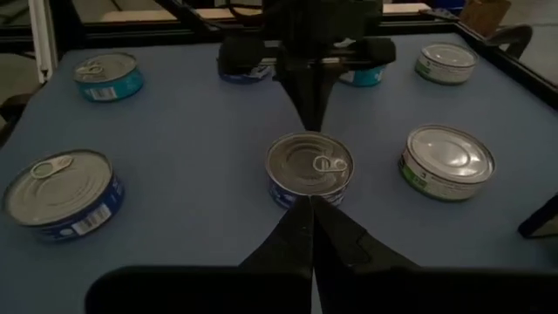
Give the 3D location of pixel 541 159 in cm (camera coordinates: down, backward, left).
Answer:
(-0.3, -33.2, -30.8)

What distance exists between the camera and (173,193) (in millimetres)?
282

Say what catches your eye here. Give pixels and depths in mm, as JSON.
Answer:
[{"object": "green-labelled tin", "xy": [447, 161], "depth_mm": 280}]

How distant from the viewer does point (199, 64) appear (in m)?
0.47

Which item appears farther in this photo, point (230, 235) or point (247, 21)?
point (247, 21)

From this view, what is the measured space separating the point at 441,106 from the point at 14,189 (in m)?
0.50

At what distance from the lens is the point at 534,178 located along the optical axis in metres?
0.31

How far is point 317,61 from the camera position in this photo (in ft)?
0.95

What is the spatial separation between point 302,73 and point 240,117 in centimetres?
12.1

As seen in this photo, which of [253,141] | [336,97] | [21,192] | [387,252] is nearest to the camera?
[387,252]

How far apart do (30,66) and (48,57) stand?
0.298 feet

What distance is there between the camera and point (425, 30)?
0.58 metres

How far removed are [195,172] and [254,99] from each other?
14.9cm

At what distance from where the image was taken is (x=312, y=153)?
275 millimetres

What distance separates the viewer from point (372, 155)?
0.33 metres

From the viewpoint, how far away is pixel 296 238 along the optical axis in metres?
0.07

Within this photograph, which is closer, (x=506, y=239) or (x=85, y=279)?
(x=85, y=279)

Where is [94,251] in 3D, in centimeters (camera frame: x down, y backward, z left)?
(7.6, -23.6, 15.7)
